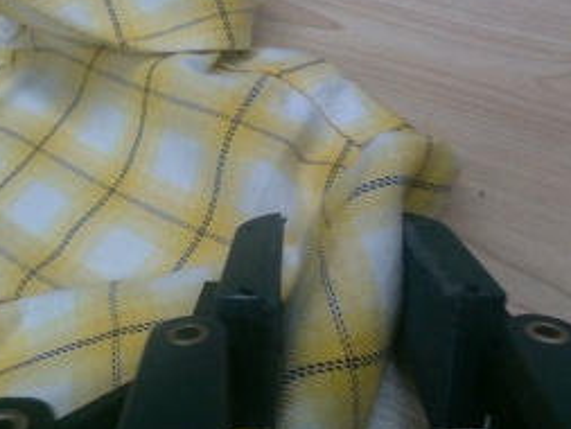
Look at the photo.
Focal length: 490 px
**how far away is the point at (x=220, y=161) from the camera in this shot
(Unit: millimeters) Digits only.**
125

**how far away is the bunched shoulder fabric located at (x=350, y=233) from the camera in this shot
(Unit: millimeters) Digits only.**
84

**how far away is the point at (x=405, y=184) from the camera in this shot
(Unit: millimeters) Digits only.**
91

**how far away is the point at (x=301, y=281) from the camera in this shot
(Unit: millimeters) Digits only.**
83

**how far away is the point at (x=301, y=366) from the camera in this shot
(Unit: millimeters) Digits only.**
72

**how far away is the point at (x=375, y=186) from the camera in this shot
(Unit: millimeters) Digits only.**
89

